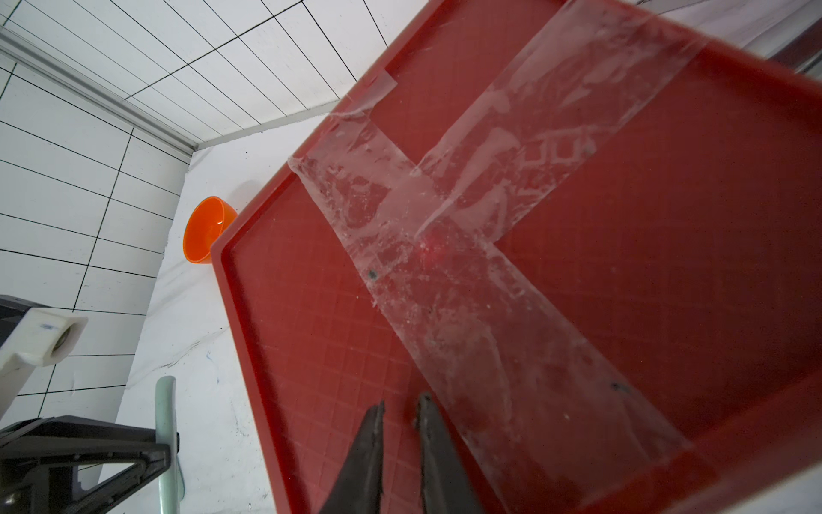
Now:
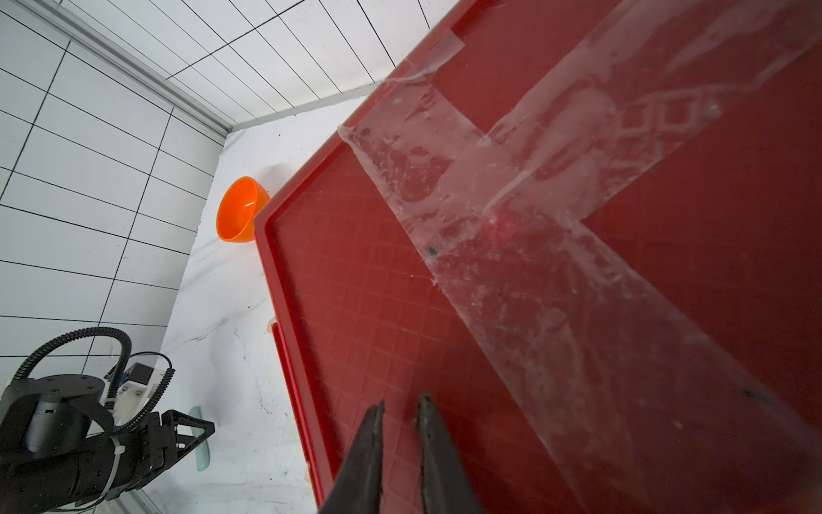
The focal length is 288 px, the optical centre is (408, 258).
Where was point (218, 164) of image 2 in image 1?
[184, 183]
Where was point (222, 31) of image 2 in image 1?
[182, 52]
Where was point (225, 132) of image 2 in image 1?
[190, 151]
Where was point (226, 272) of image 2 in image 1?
[196, 294]
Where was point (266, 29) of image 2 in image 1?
[227, 49]
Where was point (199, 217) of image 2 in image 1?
[166, 239]
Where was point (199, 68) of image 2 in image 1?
[159, 88]
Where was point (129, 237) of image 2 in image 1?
[89, 263]
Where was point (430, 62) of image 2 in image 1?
[371, 95]
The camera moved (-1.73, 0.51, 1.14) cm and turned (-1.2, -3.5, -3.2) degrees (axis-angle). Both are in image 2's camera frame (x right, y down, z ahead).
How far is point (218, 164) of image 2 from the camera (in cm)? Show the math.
Match in image 1: (184, 183)
Lens distortion: small
Without the rotation = (184, 183) rotated by (1.2, 3.5, 3.2) degrees = (214, 168)
Shift in x = 214 - 218 = -4 px, too small to triangulate
Estimated depth ≈ 71.1 cm
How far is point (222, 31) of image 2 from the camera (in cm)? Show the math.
Match in image 1: (182, 52)
Lens distortion: small, but non-square pixels can throw off triangulation
Estimated depth ≈ 48.1 cm
